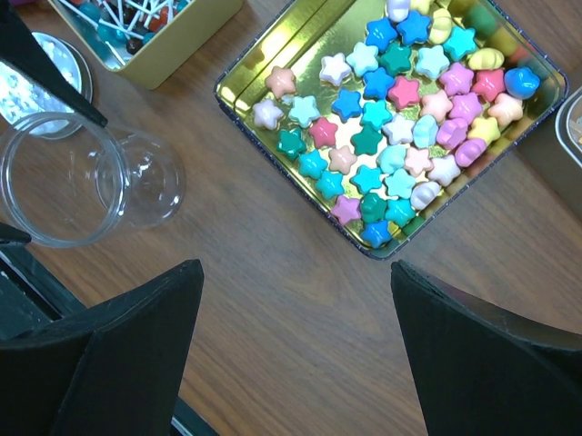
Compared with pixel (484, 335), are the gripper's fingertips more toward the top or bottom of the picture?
Top
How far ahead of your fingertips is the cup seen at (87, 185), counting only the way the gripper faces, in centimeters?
Approximately 14.7 centimeters
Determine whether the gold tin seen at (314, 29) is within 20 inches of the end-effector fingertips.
Yes
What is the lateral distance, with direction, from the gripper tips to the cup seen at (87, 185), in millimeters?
187 millimeters to the left
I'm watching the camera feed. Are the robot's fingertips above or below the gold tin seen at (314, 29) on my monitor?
Below
